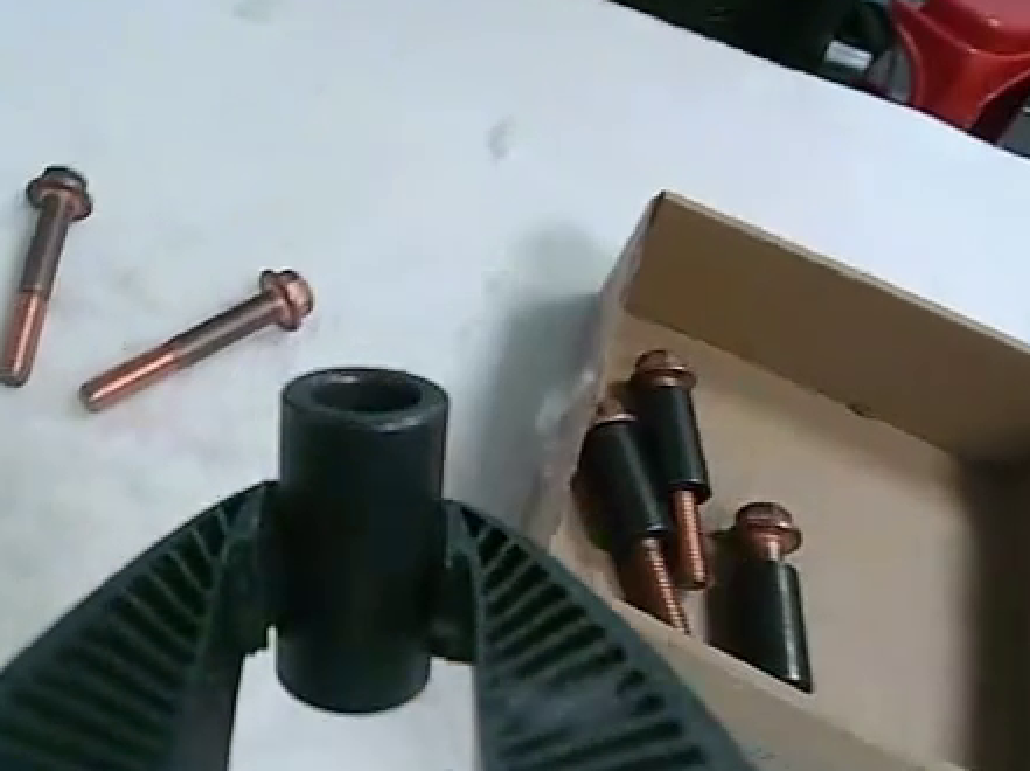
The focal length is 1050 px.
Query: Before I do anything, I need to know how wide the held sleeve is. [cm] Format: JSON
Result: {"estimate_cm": 2.0}
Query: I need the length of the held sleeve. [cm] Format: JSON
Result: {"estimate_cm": 4.3}
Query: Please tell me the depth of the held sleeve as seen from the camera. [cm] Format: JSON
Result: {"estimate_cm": 12.2}
